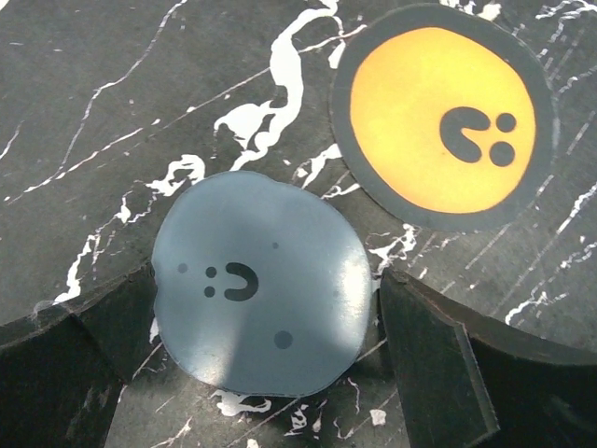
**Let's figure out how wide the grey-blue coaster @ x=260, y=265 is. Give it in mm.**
roughly 83 mm

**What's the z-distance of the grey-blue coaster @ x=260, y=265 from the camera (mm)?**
The grey-blue coaster @ x=260, y=265 sits about 151 mm away.

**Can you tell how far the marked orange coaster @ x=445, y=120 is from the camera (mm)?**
Depth: 155 mm.

